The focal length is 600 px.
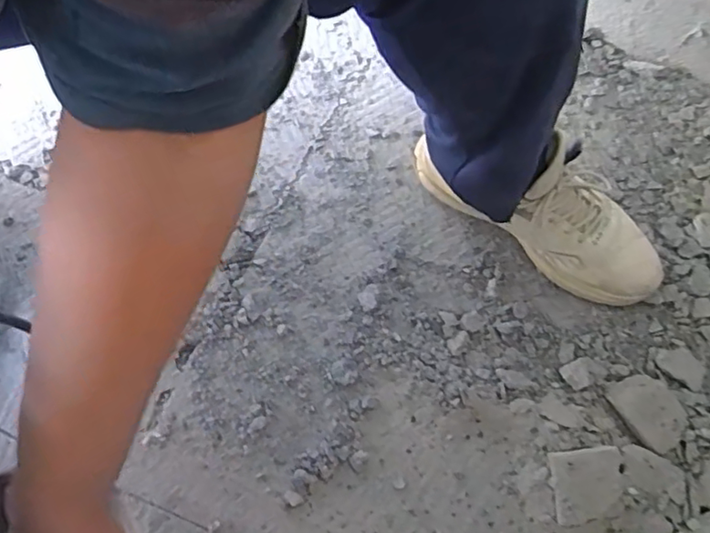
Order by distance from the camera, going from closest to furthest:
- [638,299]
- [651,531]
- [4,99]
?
[651,531]
[638,299]
[4,99]

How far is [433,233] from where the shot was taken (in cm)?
66.6

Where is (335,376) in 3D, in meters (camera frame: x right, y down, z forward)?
(-0.020, 0.111, 0.607)

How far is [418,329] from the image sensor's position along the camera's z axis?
2.048ft

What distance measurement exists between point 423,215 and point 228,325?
0.244 m

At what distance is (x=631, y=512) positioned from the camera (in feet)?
1.796

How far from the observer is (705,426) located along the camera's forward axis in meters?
0.576

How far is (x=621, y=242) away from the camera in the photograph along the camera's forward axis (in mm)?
601

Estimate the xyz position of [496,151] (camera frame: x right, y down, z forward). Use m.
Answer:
(0.110, -0.089, 0.465)

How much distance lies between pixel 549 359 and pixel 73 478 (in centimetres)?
45.8

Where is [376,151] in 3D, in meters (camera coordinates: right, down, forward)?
(0.025, -0.133, 0.698)

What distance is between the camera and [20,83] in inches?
28.00

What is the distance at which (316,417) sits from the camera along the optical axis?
593mm

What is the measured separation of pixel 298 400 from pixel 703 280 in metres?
0.444

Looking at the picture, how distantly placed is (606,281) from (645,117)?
0.813 feet

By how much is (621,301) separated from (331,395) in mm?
315

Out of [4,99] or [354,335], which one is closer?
[354,335]

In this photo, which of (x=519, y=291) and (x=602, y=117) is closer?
(x=519, y=291)

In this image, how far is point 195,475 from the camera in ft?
1.876

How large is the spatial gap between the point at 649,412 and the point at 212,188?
0.494 meters

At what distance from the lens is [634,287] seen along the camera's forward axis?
0.603 metres

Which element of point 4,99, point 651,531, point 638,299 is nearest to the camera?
point 651,531
